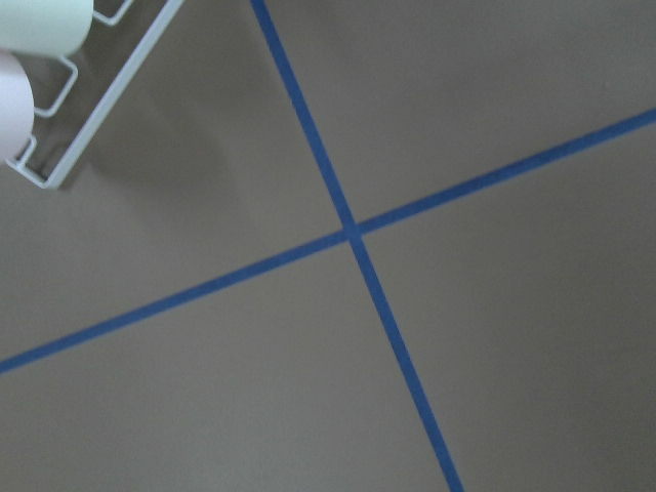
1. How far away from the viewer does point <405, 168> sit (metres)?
0.350
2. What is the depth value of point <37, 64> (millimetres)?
370
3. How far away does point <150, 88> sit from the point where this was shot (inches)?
14.4
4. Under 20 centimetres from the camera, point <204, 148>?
no
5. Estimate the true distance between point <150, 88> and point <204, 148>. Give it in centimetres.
6.2
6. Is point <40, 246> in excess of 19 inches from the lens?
no
